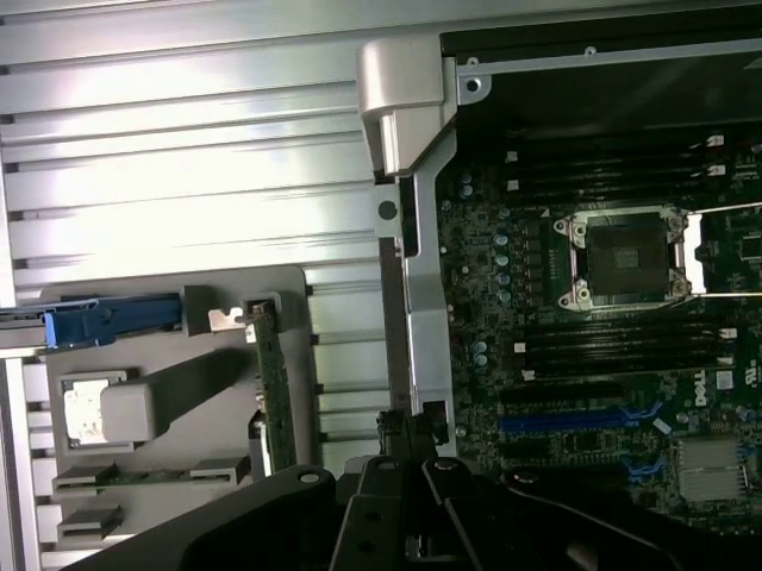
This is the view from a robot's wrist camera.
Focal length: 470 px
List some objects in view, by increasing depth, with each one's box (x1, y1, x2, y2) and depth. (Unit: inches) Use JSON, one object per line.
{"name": "blue plastic part", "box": [0, 294, 182, 349], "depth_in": 9.2}
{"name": "green expansion card", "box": [249, 301, 296, 471], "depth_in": 12.5}
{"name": "blue plastic part", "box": [622, 457, 666, 483], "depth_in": 13.4}
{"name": "green computer motherboard", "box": [437, 126, 762, 533], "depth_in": 13.5}
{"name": "blue plastic part", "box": [500, 402, 663, 434], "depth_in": 13.6}
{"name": "silver CPU chip", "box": [63, 379, 110, 446], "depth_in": 14.3}

